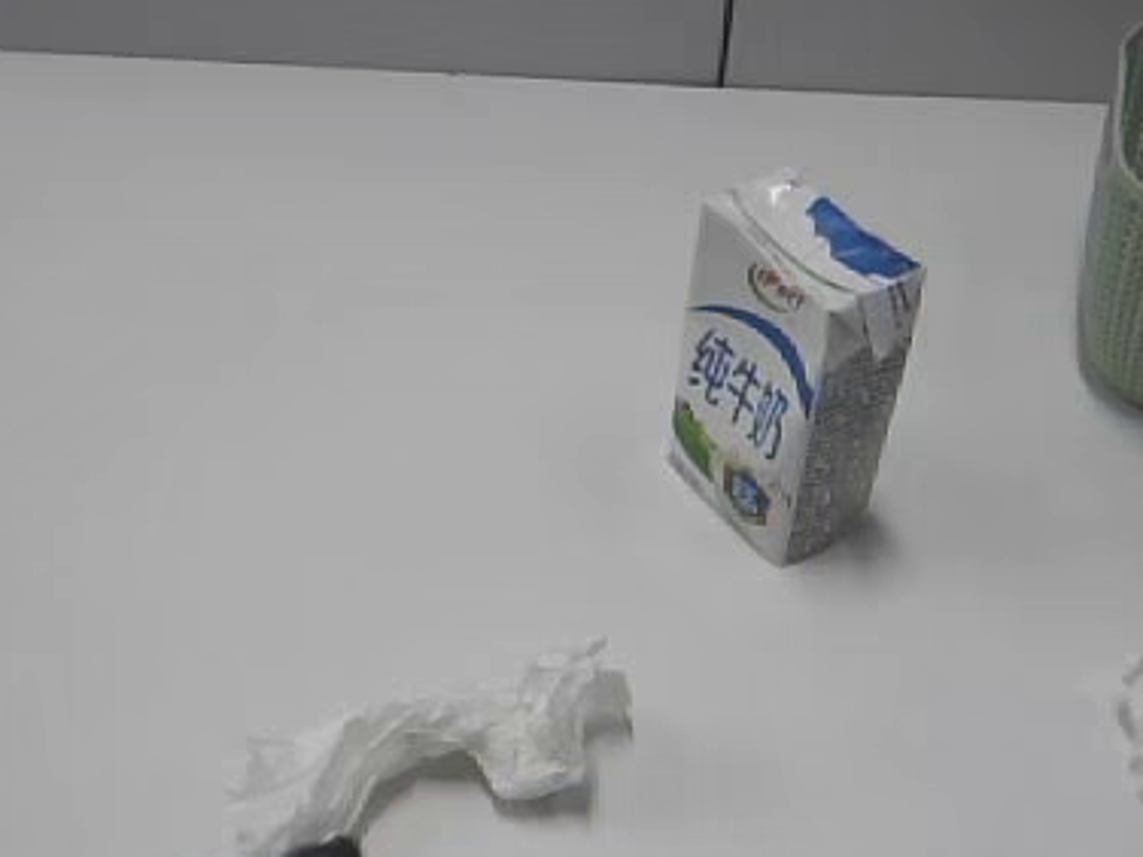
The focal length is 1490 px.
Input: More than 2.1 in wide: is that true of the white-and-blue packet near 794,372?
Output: Yes.
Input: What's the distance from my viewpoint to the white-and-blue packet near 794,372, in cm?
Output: Around 42.7 cm.
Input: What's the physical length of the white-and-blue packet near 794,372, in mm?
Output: Around 114 mm.
